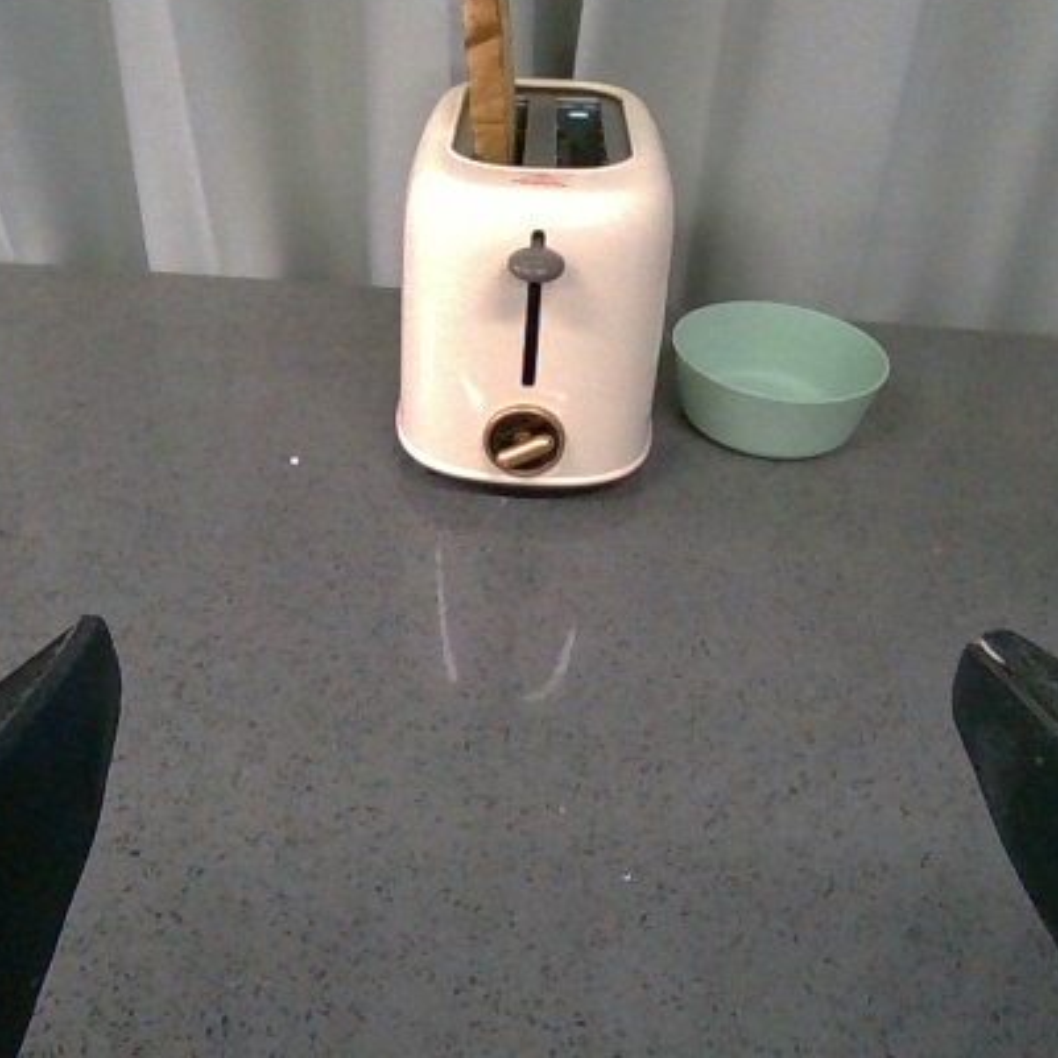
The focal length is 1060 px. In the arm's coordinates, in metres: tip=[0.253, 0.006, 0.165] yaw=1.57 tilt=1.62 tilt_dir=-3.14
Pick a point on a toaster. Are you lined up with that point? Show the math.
Toaster: pixel (531, 291)
Where the gripper would land if lowered straight down: below the image
Offset right in the image ~ 0.037 m
Offset up in the image ~ 0.369 m
Image right, in the arm's axes = (cos(yaw), sin(yaw)) = (cos(1.57), sin(1.57)) = (0.001, 1.000)
Image up, in the arm's axes = (-sin(yaw), cos(yaw)) = (-1.000, 0.001)
Move = offset right * image right + offset up * image up = 0.037 * (0.001, 1.000) + 0.369 * (-1.000, 0.001) = (-0.369, 0.037) m
Target = tip + move = (0.253, 0.006) + (-0.369, 0.037) = (-0.116, 0.043) m
Distance to move = sqrt((-0.369)**2 + 0.037**2) = 0.371 m
Lined up (within 0.02 m)? 0.371 >= 0.02, so no
